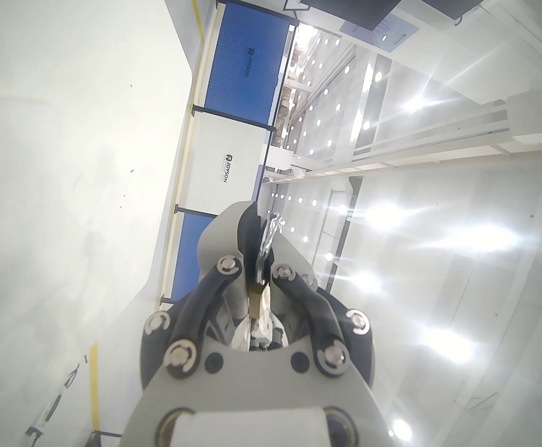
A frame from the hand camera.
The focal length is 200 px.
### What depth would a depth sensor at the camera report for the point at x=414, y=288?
3.74 m or so.

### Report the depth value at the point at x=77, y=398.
About 1.26 m from the camera.

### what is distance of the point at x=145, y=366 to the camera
The depth is 0.06 m.

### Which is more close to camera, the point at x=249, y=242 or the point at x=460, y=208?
Closer: the point at x=249, y=242

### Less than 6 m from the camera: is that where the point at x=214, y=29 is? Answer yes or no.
Yes

